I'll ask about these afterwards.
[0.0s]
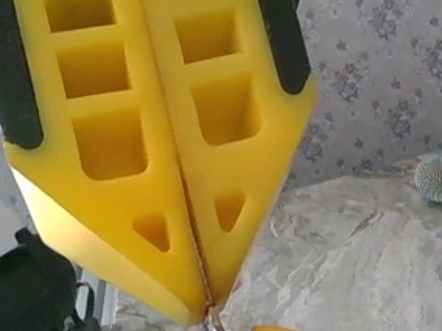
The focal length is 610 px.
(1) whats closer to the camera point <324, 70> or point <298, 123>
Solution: point <298, 123>
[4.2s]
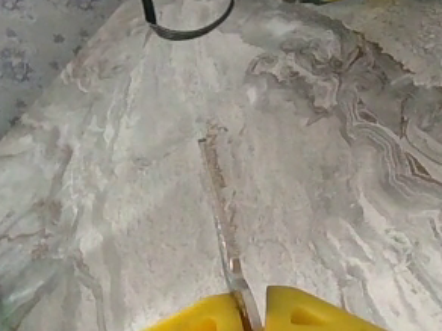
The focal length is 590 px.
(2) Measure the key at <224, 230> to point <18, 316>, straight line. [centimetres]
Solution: 19.3
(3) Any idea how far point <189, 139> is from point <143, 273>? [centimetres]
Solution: 10.4
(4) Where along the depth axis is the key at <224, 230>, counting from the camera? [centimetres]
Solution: 36.5
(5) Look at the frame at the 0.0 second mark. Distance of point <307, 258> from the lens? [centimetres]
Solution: 59.2
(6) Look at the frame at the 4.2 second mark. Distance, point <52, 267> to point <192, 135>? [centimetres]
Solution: 14.8
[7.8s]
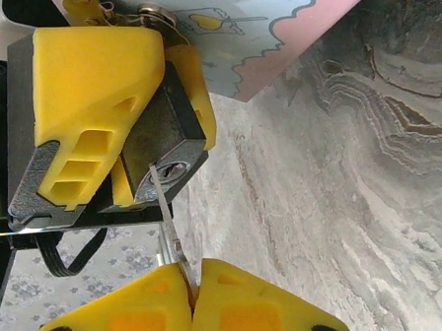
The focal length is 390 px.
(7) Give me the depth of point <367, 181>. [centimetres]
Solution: 14.6
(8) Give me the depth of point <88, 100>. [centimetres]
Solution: 9.3
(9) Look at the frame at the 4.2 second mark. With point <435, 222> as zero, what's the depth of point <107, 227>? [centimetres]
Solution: 17.3
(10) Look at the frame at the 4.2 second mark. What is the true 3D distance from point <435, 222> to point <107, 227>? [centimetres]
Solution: 25.3
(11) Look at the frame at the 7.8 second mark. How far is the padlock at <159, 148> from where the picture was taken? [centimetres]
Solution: 10.1
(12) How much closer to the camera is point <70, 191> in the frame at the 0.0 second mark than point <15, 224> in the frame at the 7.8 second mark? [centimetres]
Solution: 3.8
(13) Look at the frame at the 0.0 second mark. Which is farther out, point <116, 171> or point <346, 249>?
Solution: point <346, 249>
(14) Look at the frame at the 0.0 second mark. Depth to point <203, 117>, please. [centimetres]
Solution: 10.1
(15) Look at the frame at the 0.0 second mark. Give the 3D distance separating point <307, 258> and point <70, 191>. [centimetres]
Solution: 51.9
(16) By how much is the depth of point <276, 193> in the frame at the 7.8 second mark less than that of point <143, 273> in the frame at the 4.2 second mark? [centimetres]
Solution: 17.2
